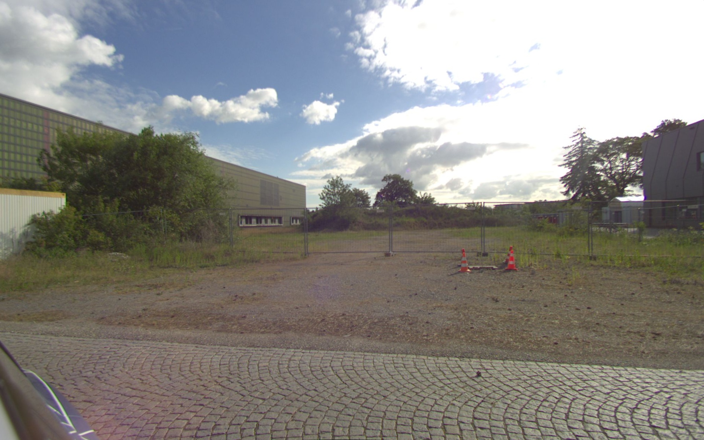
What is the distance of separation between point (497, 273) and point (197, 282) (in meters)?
7.58

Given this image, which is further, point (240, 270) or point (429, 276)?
point (240, 270)

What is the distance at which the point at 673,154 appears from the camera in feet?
123

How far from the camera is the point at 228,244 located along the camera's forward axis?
1909 cm

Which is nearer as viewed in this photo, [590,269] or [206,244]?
[590,269]

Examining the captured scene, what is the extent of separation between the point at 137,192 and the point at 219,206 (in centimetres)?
452

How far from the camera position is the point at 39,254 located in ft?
40.8

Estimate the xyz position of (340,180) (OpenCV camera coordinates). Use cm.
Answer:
(-86, -541, 5347)

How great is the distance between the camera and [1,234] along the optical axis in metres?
12.4

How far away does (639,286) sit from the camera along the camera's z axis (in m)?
7.62

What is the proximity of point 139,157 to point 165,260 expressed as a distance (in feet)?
27.5

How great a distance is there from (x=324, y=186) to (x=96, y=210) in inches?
1548

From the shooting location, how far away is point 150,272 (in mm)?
11438

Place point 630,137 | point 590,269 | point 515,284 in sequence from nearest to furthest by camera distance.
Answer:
1. point 515,284
2. point 590,269
3. point 630,137

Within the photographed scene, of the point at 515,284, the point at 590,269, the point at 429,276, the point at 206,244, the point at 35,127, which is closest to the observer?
the point at 515,284

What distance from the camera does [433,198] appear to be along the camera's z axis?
261 feet

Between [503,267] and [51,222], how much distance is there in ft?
53.2

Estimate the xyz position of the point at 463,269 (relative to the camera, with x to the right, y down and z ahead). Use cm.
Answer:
(315, 134, 990)

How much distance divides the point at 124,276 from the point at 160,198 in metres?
9.58

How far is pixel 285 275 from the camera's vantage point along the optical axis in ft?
33.5

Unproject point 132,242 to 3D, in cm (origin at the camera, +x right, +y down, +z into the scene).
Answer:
(-926, 100, 1581)

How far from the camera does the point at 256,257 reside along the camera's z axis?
1373cm

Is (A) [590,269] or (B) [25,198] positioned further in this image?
(B) [25,198]
